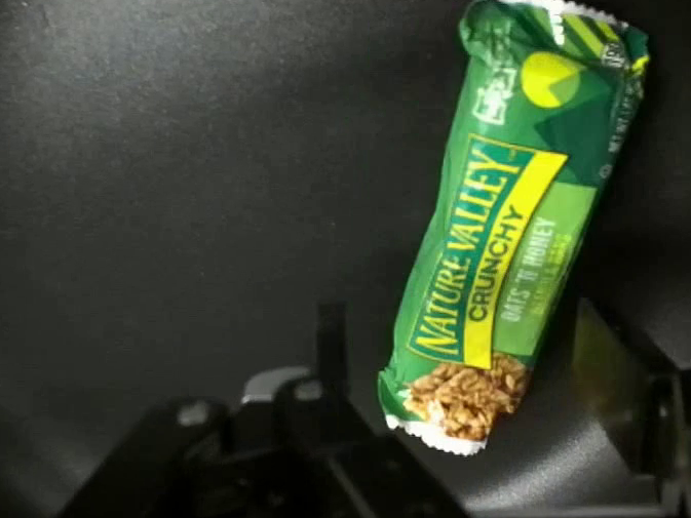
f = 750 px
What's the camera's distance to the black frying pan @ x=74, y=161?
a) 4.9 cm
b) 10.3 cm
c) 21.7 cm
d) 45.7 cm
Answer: c) 21.7 cm
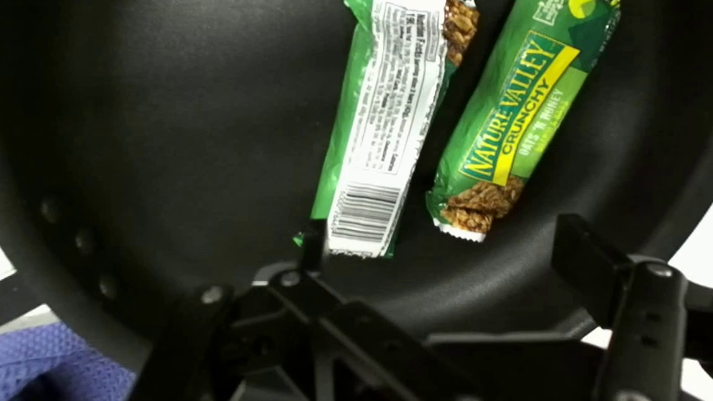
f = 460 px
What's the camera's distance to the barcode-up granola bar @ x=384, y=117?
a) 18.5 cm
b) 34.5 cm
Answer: a) 18.5 cm
